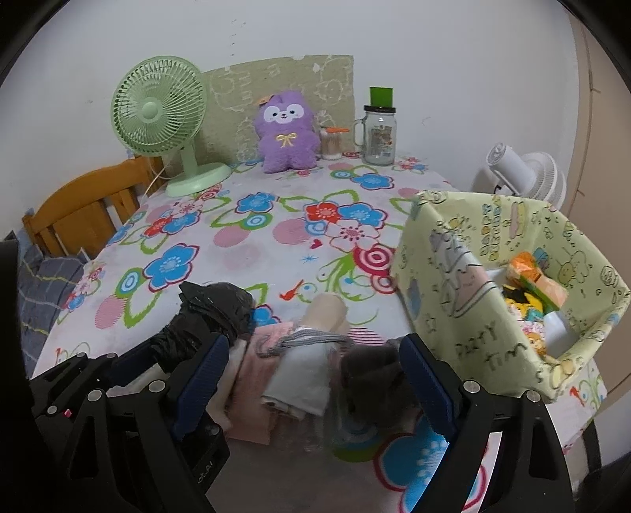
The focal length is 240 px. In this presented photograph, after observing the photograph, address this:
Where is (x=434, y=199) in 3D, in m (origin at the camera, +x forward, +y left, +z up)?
(0.161, -0.090, 0.054)

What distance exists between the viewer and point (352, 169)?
0.489 meters

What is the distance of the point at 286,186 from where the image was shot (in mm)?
437

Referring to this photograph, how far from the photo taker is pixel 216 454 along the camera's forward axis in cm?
6.8

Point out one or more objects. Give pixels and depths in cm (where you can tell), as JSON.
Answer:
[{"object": "pink towel", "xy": [256, 394]}, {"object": "yellow-green fabric bin", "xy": [473, 284], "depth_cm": 10.0}, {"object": "white fan", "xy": [520, 170]}, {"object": "dark grey sock", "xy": [371, 375], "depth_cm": 13.1}, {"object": "grey-white rolled cloth", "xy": [303, 375], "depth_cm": 13.0}]

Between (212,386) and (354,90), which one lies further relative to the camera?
(354,90)

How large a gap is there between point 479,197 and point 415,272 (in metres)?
0.090

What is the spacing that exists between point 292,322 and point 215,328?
0.193 feet

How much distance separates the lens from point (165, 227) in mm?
364

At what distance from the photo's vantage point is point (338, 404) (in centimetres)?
14.6

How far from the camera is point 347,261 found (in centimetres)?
26.3

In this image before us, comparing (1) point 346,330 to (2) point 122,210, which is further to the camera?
(2) point 122,210

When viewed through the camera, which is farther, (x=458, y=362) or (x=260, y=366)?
(x=260, y=366)

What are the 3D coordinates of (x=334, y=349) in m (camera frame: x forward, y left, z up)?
(0.146, -0.013, -0.049)

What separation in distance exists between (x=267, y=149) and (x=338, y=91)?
10.25 inches

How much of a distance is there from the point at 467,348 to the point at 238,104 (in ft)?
2.220

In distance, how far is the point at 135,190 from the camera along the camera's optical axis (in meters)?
0.596

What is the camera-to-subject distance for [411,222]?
169mm
